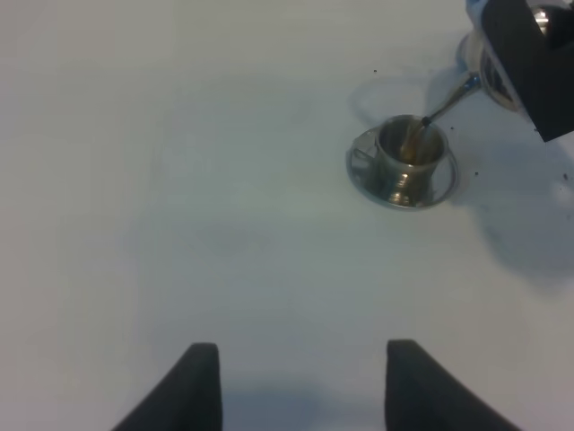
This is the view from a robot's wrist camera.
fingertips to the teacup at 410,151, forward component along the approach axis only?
10.5in from the fingertips.
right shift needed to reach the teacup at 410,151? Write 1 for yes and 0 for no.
1
